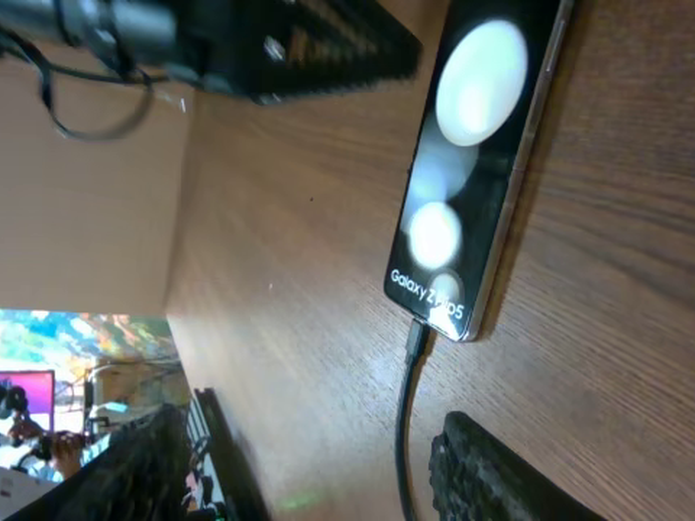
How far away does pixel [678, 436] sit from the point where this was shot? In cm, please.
About 15.3 cm from the camera.

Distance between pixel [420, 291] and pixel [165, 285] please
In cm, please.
It comes to 73.8 cm.

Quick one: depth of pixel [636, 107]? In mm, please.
171 mm.

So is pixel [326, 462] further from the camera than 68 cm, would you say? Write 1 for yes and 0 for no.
0

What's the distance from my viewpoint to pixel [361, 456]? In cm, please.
29.8 cm.

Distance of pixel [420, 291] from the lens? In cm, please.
24.9 cm, roughly.

